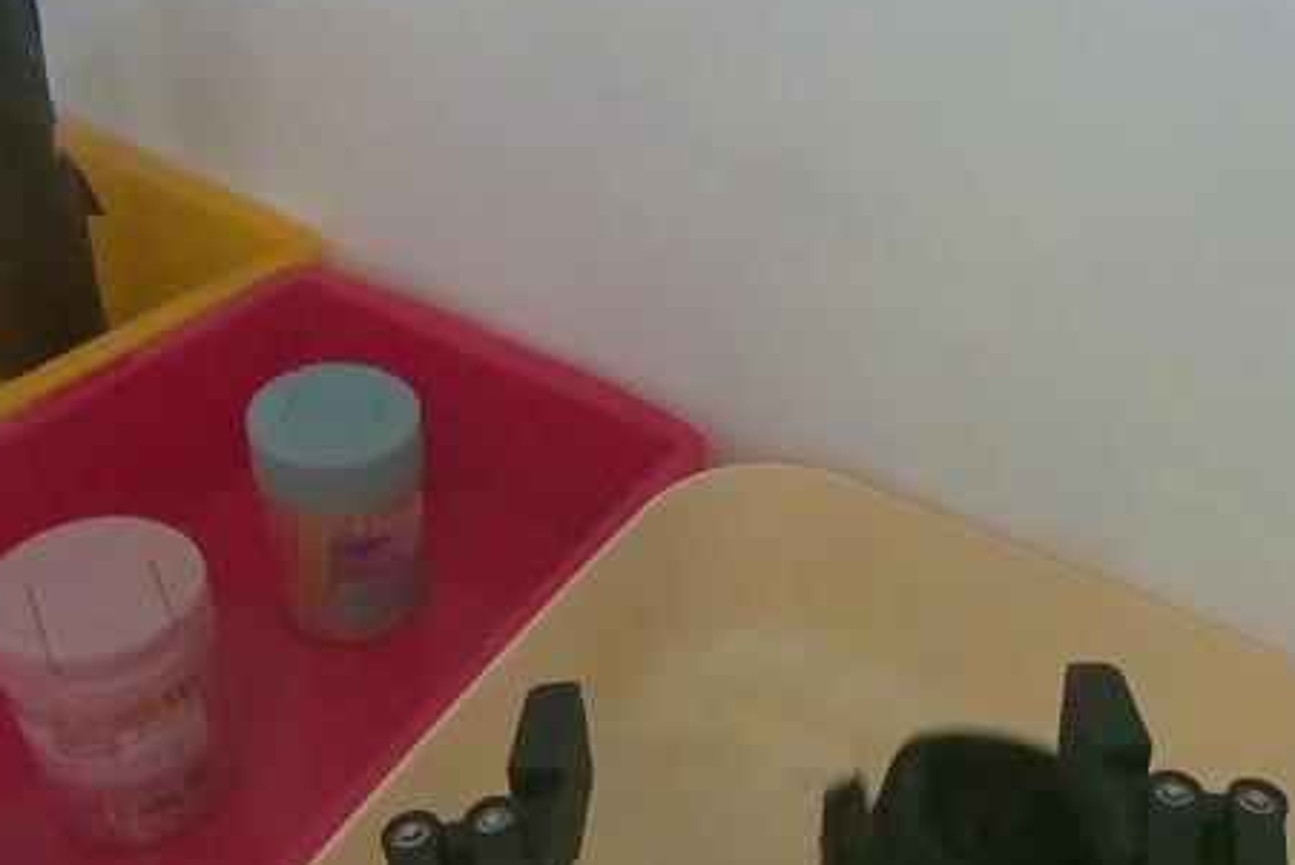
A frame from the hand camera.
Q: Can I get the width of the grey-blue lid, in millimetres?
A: approximately 47 mm
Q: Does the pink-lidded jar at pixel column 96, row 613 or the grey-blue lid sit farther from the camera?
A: the grey-blue lid
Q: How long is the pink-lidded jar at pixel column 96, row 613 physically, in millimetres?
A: approximately 88 mm
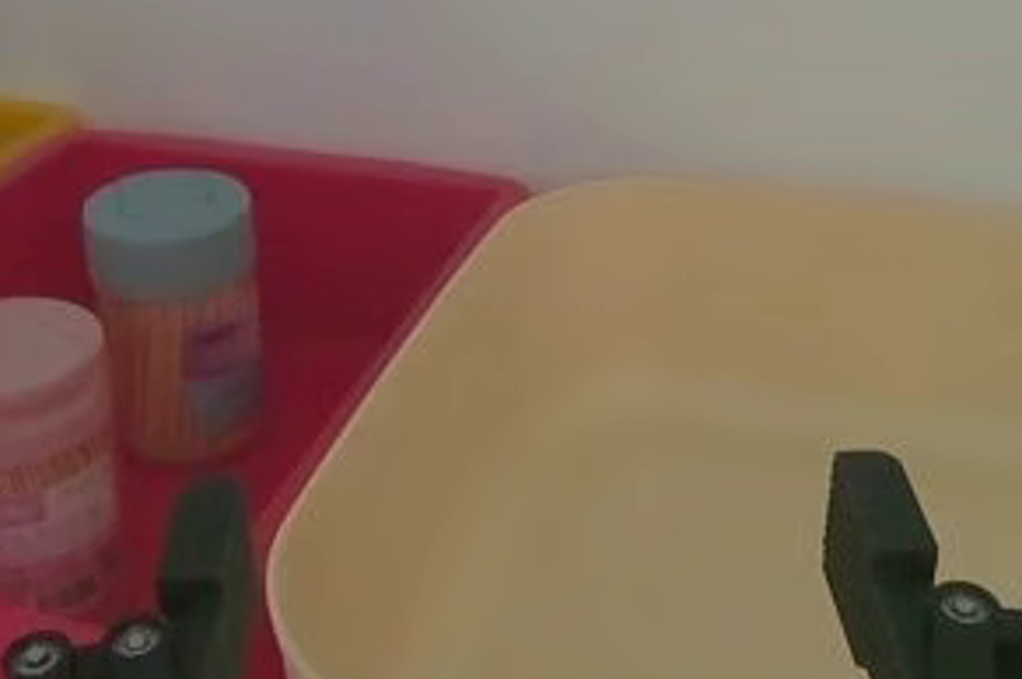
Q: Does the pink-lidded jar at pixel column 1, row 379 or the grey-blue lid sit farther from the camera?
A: the grey-blue lid
